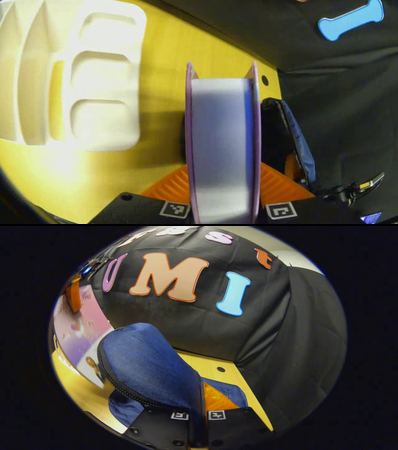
[request] How far away from the viewer does the surface at <245, 208> sit? Tell me briefly.
[reply] 0.079 m, roughly.
[request] How far into the scene is the thick book at pixel <223, 132>, counting from the camera? Tell me briefly.
[reply] It's 0.083 m away.
[request] Does the surface at <103, 39> lie farther from the camera than the surface at <244, 96>? Yes or no?
[reply] yes
[request] is the camera less than 0.3 m away from the surface at <323, 68>
Yes or no?
[reply] no
[request] How far is the surface at <179, 150> from the surface at <323, 68>? Tell me briefly.
[reply] Looks like 0.760 m.
[request] Could you work out the distance between the thick book at pixel <223, 132> and the surface at <244, 96>? Tell me briefly.
[reply] Roughly 0.023 m.
[request] i need the depth for the surface at <179, 150>
Tell me briefly.
[reply] Around 0.420 m.
